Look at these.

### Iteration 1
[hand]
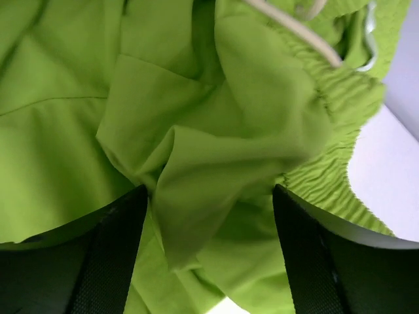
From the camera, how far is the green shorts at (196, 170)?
11.6 cm

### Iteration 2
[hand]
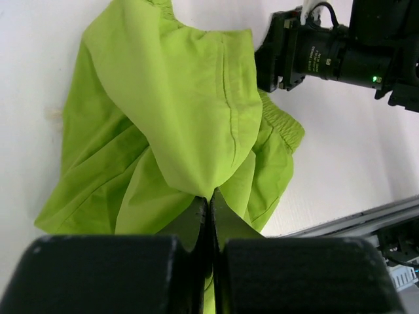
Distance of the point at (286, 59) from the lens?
33.2 cm
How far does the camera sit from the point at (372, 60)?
28.3 cm
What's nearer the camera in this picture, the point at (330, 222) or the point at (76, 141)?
the point at (76, 141)

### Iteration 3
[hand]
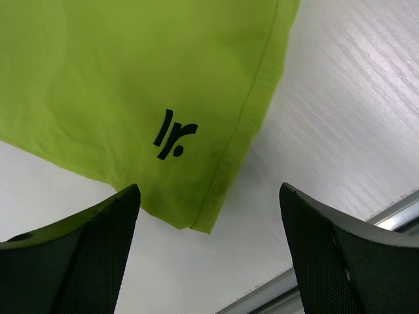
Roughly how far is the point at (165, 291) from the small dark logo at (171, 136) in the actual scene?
13.1 cm
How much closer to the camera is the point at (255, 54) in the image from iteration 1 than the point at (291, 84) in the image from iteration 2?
24.3 cm
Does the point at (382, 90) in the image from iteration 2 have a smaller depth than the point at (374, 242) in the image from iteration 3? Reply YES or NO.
NO

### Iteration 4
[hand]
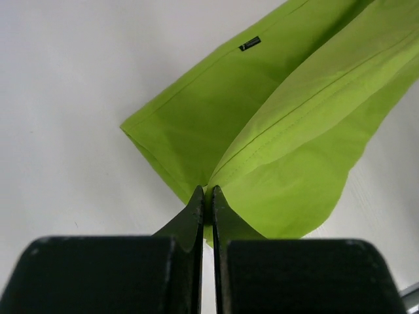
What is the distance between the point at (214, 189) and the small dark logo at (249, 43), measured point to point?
31.3 cm
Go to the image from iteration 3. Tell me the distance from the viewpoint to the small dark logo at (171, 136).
16.4 cm
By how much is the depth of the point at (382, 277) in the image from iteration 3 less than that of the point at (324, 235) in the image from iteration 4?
34.5 cm
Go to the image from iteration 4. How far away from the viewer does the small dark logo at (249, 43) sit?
38.0 cm
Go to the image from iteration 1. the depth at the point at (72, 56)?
13.8 cm
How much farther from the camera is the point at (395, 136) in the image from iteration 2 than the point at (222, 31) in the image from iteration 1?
42.0 cm
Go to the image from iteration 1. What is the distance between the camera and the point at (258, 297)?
14.5 cm
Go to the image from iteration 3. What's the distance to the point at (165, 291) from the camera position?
20.6 cm
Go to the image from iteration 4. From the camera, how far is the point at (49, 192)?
38.0 cm
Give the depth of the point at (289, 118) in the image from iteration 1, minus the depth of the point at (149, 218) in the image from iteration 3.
-9.0 cm
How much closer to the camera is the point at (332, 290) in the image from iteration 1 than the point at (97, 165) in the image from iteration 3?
11.6 cm
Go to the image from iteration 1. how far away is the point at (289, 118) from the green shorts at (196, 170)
4.6 cm
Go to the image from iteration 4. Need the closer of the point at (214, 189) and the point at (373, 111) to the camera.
the point at (214, 189)
